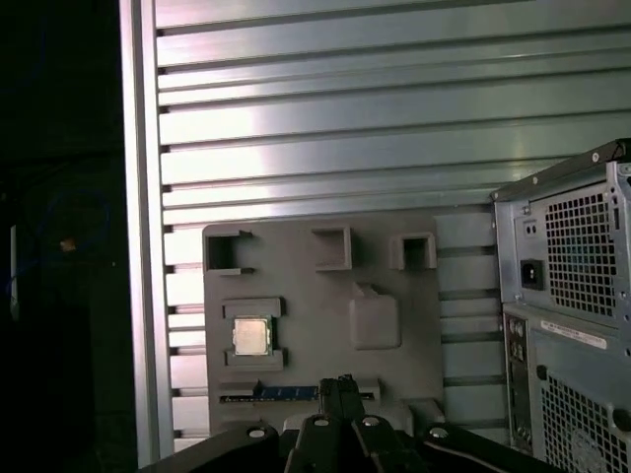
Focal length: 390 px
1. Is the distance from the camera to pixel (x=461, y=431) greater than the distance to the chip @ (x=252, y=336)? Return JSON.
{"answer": false}
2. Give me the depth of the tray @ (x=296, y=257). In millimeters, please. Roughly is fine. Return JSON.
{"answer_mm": 367}
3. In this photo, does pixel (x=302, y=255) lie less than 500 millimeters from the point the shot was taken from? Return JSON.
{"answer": true}
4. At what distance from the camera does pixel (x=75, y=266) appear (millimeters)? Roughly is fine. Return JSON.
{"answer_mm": 1283}
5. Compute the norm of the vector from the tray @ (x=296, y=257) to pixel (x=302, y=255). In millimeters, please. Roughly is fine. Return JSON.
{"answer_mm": 6}
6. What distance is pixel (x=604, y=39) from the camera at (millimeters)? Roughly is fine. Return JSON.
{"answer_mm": 362}
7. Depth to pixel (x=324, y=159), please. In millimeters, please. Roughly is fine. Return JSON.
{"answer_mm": 376}
